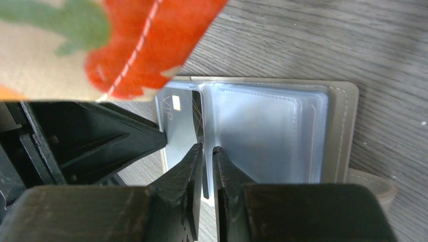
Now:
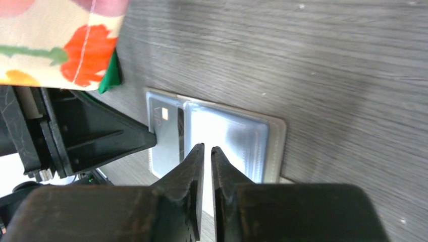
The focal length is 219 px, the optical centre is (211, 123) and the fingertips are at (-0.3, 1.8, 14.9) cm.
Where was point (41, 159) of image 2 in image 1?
[26, 182]
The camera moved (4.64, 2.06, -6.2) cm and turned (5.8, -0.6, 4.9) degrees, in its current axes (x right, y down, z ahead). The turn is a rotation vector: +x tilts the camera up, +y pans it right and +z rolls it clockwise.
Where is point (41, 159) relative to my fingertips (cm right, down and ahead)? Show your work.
Match in image 1: (26, 182)
Lens distortion: small
Corrected for the turn = (26, 182) rotated by (-5.8, 0.6, -4.9) degrees = (30, 222)
Parallax in y = 222 - 159 = 63 px
Pixels from centre = 222 - 123 = 99 px
Depth = (focal length * move down - pixels from centre * move ahead) / parallax = (219 * 2.06 - 99 * (-6.2)) / 63 = (451.14 - (-613.8)) / 63 = 1064.94 / 63 = 16.9 cm
Right of the camera: about -13.3 cm
Down from the camera: about 2.7 cm
From the fingertips = (right, down, depth) - fingertips = (-13.3, 2.7, 16.9) - (-0.3, 1.8, 14.9) = (-13.0, 0.9, 2.0) cm
Between the fingers? no
